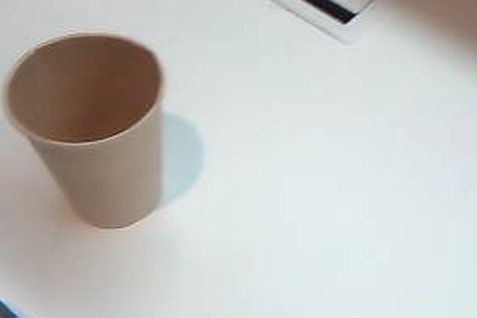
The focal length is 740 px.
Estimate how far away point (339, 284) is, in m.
0.411
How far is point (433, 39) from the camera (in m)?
0.530
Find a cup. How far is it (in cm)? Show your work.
Pixel: (85, 93)
Opposite edges: (81, 215), (83, 34)
Span in pixels = sqrt((83 - 81)**2 + (215 - 34)**2) = 181 px
Physical span ~ 10.0 cm
Depth = focal length * physical span / span in pixels = 740 * 10.0 / 181 = 40.9 cm
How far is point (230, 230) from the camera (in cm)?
42.7
